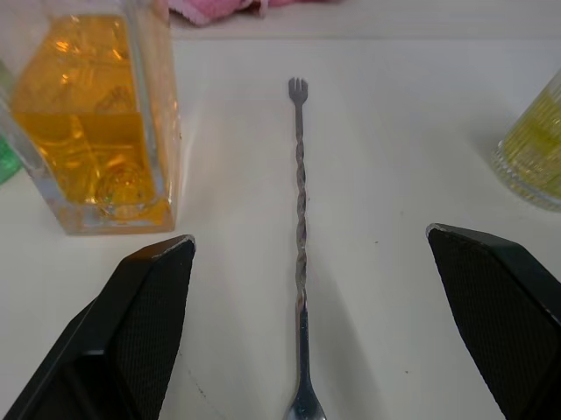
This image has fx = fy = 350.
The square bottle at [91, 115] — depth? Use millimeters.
I'd estimate 129 millimeters.
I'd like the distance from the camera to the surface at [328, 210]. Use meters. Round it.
About 0.20 meters.
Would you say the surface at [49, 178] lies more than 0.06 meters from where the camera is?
Yes
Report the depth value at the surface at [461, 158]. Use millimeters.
Close to 241 millimeters.
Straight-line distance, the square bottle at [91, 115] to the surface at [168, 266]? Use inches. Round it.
Roughly 3 inches.
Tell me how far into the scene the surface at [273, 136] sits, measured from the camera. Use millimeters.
Approximately 235 millimeters.
